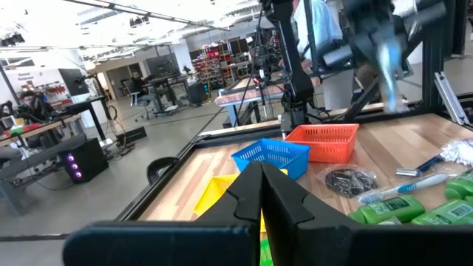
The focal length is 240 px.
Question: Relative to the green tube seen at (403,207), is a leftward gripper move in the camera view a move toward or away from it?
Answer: away from

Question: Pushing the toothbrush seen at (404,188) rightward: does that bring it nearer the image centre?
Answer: no

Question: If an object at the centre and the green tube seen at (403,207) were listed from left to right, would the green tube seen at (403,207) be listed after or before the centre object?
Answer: after

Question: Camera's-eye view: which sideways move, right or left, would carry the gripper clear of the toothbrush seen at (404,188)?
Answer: left

